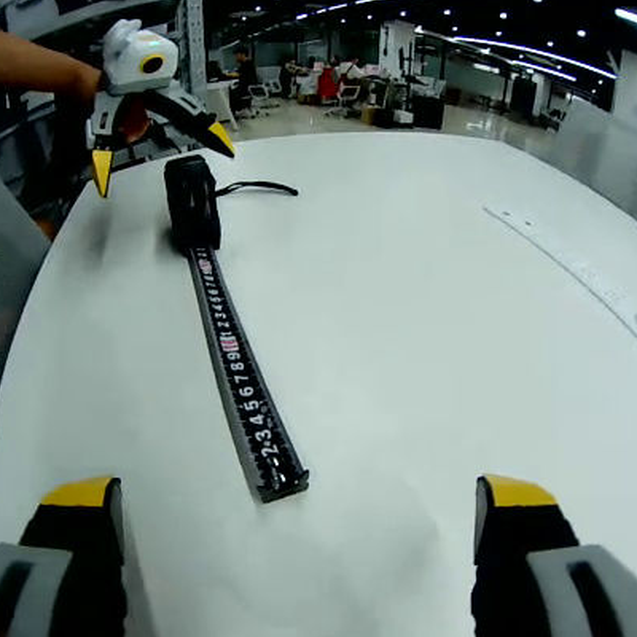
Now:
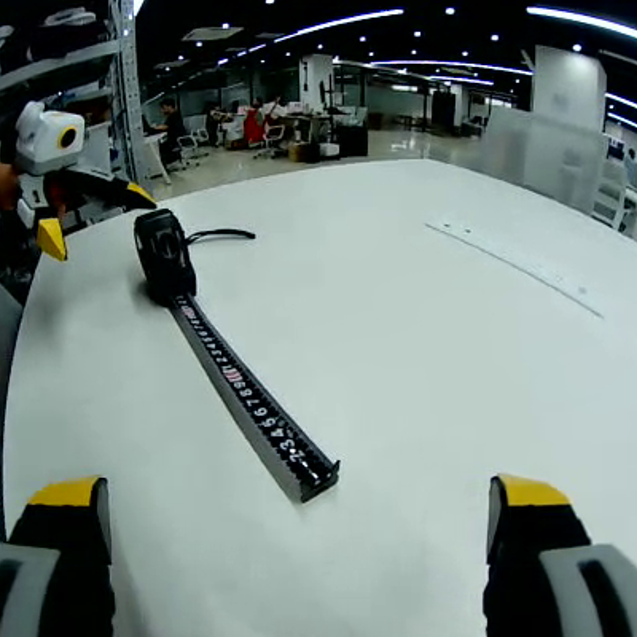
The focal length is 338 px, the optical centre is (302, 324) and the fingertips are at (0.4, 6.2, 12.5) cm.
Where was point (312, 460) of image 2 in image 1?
[284, 459]
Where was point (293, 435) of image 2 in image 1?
[272, 426]
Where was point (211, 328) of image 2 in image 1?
[222, 287]
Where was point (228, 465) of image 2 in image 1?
[208, 450]
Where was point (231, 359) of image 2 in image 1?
[234, 325]
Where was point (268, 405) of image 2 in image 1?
[256, 385]
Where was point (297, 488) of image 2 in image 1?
[259, 488]
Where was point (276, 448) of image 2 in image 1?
[249, 437]
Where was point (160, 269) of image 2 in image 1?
[184, 218]
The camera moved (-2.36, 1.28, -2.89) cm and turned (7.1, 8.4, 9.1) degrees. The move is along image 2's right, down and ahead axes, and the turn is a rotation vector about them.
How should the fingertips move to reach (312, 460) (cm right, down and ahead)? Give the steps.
Same point in image 1: (284, 459)
Lens distortion: small
Without the rotation = (284, 459) rotated by (-7.1, -8.4, -9.1) degrees = (258, 518)
Shift in y = 518 - 460 = 58 px
Pixels from centre = 518 - 324 = 194 px
Depth = (focal length × move down - pixels from centre × move ahead) / shift = (338 × 1.28 - 194 × (-2.89)) / 58 = (432.64 - (-560.66)) / 58 = 993.3 / 58 = 17.1 cm
Right of the camera ≈ 0.5 cm
Down from the camera ≈ 7.3 cm
From the fingertips = (right, down, depth) - fingertips = (0.5, 7.3, 17.1) - (0.4, 6.2, 12.5) = (0.1, 1.1, 4.6) cm
If I closed now, would that point be between the fingertips? no
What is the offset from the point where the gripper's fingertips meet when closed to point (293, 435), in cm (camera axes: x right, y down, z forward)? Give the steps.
Same point in image 1: (272, 426)
Lens distortion: small
Without the rotation = (272, 426) rotated by (-7.1, -8.4, -9.1) degrees = (240, 484)
Shift in x = 240 - 293 = -53 px
Pixels from centre = 240 - 302 = -62 px
Depth = (focal length × move right - pixels from centre × move ahead) / shift = (338 × (-2.36) - (-62) × (-2.89)) / (-53) = (-797.68 - 179.18) / (-53) = -976.86 / (-53) = 18.4 cm
Right of the camera ≈ -0.5 cm
Down from the camera ≈ 6.3 cm
From the fingertips = (right, down, depth) - fingertips = (-0.5, 6.3, 18.4) - (0.4, 6.2, 12.5) = (-0.9, 0.1, 5.9) cm
If I closed now, would that point be between the fingertips? no
